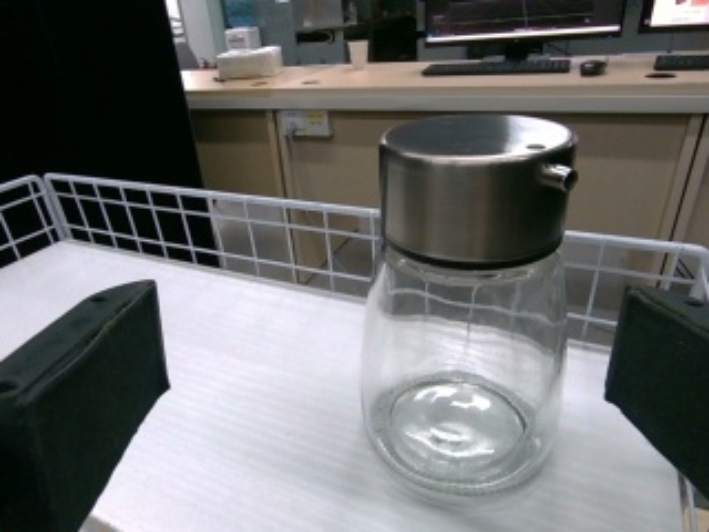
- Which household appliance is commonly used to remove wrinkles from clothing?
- An iron
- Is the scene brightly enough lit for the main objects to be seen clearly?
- Yes, it is adequately lit.
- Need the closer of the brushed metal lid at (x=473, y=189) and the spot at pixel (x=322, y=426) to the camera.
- I'd say the brushed metal lid at (x=473, y=189).
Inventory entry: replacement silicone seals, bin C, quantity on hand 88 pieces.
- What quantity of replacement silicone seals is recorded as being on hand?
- 88 pieces
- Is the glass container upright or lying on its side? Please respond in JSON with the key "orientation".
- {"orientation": "upright"}
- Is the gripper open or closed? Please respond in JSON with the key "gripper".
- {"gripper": "open"}
